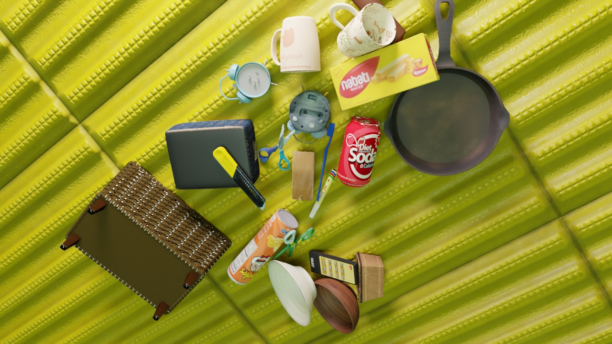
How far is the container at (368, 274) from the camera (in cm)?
106.3
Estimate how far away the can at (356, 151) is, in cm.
94.8
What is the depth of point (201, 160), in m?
0.96
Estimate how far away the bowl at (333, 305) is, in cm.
107.6
